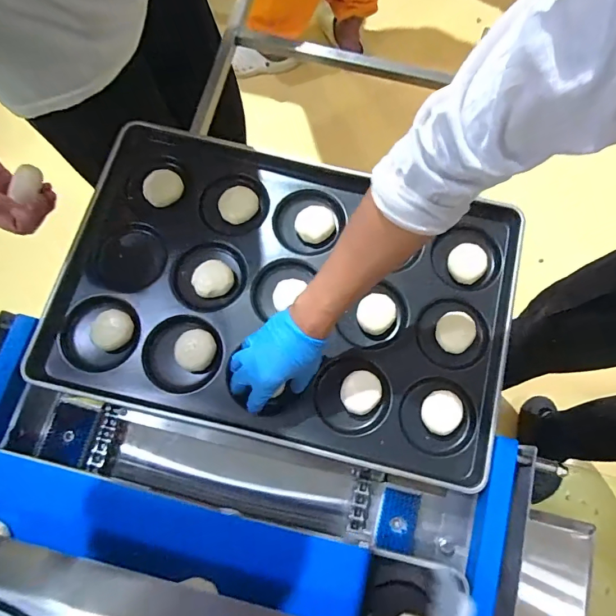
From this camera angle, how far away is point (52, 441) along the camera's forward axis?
0.56 m

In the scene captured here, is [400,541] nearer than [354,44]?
Yes

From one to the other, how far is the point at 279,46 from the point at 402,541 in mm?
805

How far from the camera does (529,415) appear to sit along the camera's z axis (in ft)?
3.87

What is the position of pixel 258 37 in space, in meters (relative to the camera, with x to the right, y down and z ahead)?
(-0.081, -0.458, 0.741)

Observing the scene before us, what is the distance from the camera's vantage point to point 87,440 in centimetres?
55.4

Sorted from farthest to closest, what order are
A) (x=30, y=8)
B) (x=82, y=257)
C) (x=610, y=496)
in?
(x=610, y=496)
(x=82, y=257)
(x=30, y=8)

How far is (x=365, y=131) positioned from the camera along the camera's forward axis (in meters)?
1.67

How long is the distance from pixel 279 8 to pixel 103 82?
1049 millimetres

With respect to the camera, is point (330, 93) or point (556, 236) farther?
point (330, 93)

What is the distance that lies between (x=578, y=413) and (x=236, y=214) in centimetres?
103.3

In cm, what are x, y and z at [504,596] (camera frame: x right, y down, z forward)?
(22.0, 32.2, 42.7)

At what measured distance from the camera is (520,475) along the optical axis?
489 millimetres

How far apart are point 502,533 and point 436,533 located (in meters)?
0.10

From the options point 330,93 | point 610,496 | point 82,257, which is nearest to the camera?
point 82,257

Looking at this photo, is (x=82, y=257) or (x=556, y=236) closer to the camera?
(x=82, y=257)

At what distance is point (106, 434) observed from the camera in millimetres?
555

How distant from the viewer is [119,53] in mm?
617

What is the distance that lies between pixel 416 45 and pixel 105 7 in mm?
1704

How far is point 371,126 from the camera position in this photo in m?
1.67

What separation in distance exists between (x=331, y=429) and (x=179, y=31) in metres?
0.63

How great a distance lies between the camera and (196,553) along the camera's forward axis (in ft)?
1.46

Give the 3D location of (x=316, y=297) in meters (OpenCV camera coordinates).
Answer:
(0.012, -0.009, 0.441)
